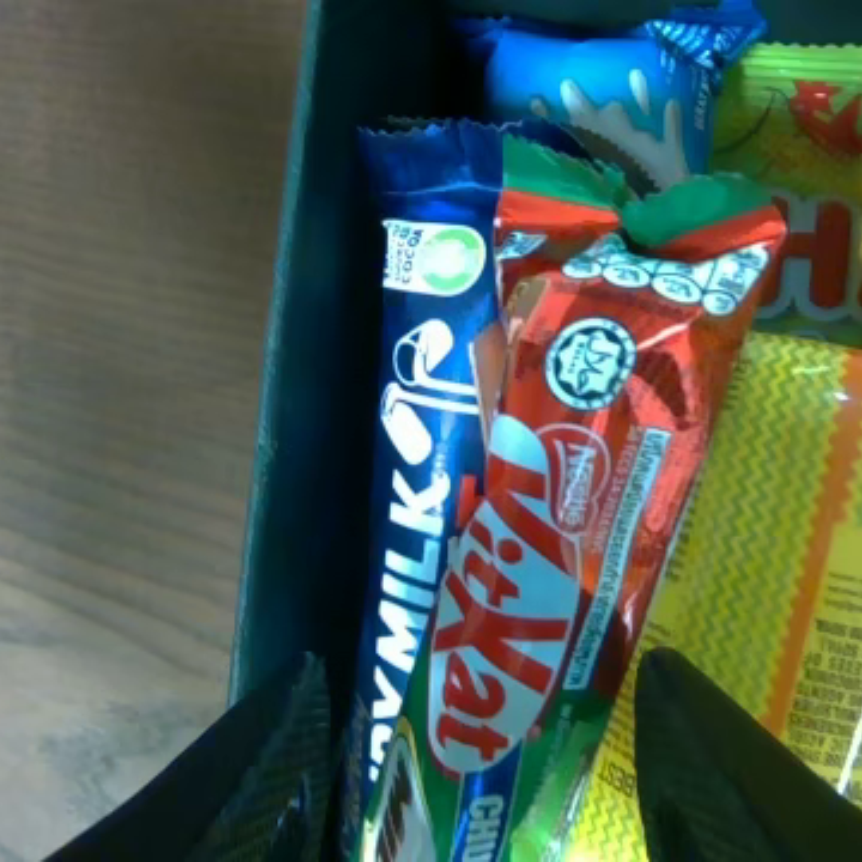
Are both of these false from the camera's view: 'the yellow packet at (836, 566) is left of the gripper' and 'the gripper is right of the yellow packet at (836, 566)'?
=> yes
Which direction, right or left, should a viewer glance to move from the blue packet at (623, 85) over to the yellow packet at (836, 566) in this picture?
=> right
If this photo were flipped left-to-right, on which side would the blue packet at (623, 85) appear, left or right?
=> left
